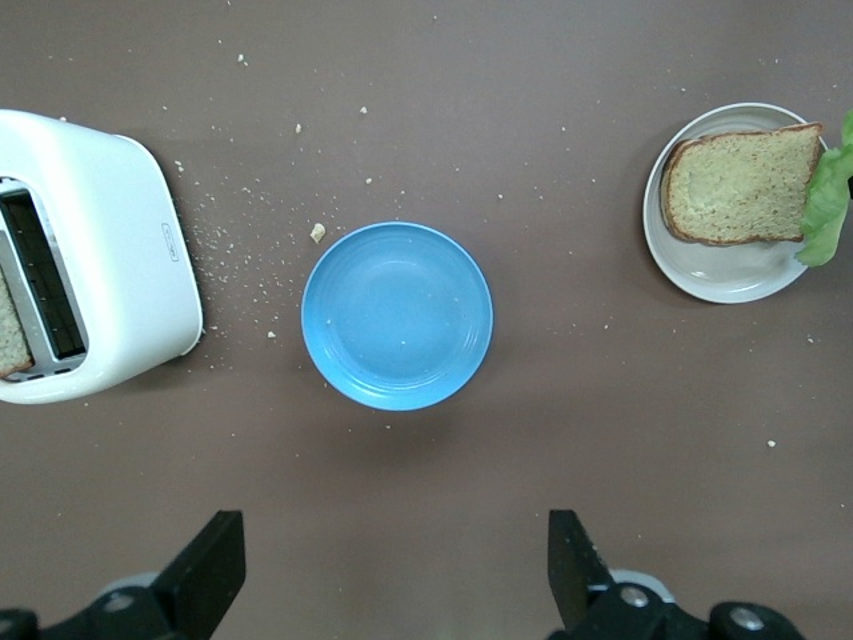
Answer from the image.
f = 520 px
Q1. Report the distance the toaster at 96,267 lies ahead of the fingertips along the gripper's heading.
(A) 5.6 cm
(B) 24.0 cm
(C) 11.6 cm
A1. (B)

Q2. In the end effector frame, what up/down move lines me up with the blue plate at 395,300?
(A) 5.5 cm up
(B) 5.5 cm down
A2. (A)

Q3. What's the depth to the blue plate at 395,300?
(A) 55.1 cm
(B) 83.5 cm
A3. (A)

Q4. If you want to line up with the toaster at 96,267, is it a left or a right move?
(A) left
(B) right
A4. (A)

Q5. Horizontal alignment with the blue plate at 395,300 requires moving which way, left or right?
(A) right
(B) left
A5. (B)

Q6. How much do I need to move up or down, in my own frame, to center the gripper on the toaster at 96,267?
(A) 8.7 cm down
(B) 8.7 cm up
A6. (B)

